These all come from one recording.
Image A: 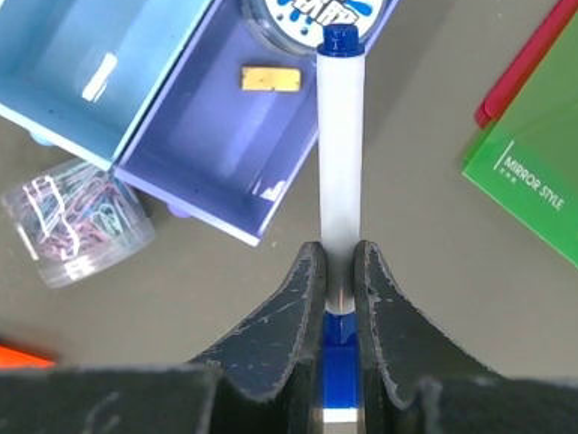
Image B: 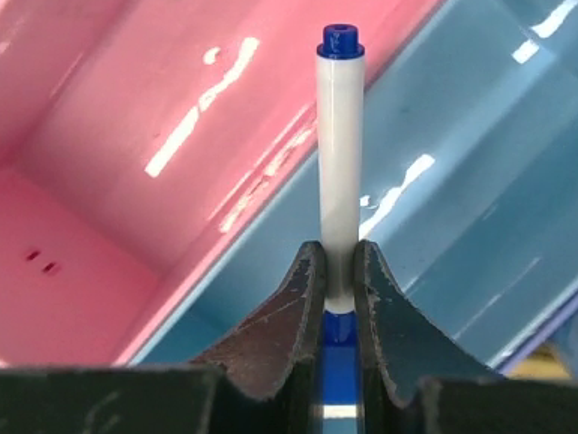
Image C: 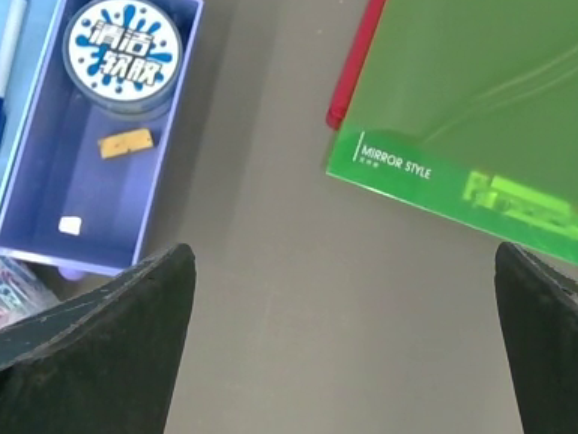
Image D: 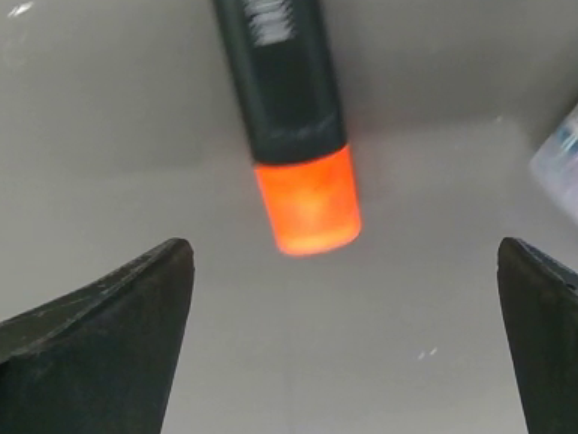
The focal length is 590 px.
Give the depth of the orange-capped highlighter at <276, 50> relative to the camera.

Somewhere near 14.5 centimetres.

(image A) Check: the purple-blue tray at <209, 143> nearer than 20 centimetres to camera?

no

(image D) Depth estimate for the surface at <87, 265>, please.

The surface at <87, 265> sits about 19.6 centimetres away.

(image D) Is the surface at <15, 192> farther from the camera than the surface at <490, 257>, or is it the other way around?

My answer is the surface at <490, 257>.

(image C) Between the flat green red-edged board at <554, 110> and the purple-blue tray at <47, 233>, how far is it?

Just about 37.2 centimetres.

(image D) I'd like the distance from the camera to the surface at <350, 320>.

It's roughly 22.7 centimetres from the lens.

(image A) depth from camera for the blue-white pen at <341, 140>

Roughly 12.2 centimetres from the viewpoint.

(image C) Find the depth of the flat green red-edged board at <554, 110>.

Its depth is about 43.3 centimetres.

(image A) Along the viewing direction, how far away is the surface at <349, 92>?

Estimated at 11.6 centimetres.

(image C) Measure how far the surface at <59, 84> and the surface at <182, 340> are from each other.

Around 27.4 centimetres, point to point.

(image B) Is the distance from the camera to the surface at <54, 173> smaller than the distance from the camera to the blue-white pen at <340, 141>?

no

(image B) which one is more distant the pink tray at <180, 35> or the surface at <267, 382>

Probably the pink tray at <180, 35>.

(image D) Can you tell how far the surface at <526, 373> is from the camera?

I'd estimate 12.3 centimetres.

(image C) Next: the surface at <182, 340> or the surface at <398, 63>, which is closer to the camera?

The surface at <182, 340>.

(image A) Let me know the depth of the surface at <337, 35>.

Around 11.3 centimetres.

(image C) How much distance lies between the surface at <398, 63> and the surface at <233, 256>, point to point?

Just about 18.2 centimetres.

